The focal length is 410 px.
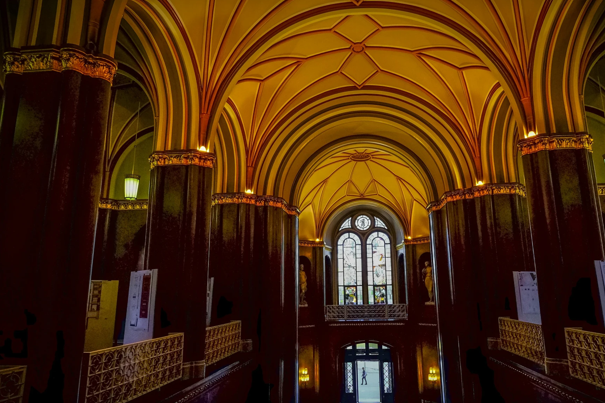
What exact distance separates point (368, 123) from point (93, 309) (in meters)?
10.2

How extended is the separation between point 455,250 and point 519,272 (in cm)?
332

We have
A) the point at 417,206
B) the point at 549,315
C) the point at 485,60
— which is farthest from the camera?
the point at 417,206

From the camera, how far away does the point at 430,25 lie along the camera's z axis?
860 centimetres

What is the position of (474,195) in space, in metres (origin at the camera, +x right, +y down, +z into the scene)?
(4.92, -0.16, 11.27)

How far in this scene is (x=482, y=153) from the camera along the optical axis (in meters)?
11.1

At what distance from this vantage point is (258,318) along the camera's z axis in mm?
11385

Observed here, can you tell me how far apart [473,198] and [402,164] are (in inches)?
311

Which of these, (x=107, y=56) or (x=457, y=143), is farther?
(x=457, y=143)

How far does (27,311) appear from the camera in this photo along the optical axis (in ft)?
13.9

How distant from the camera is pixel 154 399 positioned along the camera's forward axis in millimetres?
5612

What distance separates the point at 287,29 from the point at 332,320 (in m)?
14.2

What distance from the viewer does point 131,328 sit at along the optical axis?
6.99 m

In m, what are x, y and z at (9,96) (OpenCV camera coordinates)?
(-3.17, -1.14, 4.89)

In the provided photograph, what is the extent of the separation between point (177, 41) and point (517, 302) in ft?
28.5

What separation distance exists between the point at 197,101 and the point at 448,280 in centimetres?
919

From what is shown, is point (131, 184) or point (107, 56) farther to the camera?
point (131, 184)

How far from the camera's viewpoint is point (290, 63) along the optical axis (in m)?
11.0

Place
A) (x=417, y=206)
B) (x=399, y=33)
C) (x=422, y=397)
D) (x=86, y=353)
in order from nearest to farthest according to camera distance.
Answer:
(x=86, y=353), (x=399, y=33), (x=422, y=397), (x=417, y=206)

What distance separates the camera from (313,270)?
21.4 m

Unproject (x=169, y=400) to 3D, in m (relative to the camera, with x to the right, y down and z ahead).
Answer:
(-1.76, 2.68, 5.58)

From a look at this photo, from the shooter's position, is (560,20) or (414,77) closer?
(560,20)

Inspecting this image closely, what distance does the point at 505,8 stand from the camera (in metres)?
7.51
